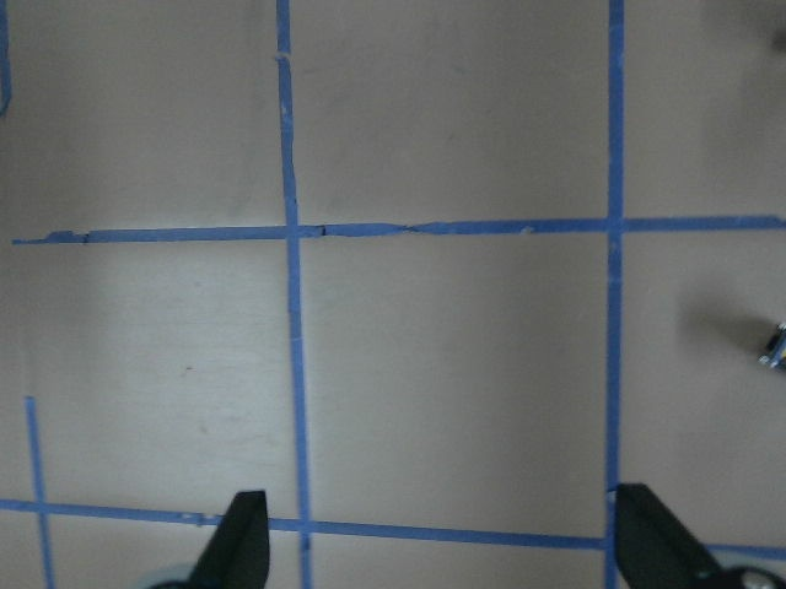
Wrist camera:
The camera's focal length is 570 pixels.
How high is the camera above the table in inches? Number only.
16.8
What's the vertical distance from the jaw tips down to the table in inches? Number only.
10.8
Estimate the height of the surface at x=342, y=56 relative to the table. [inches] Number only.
0.0
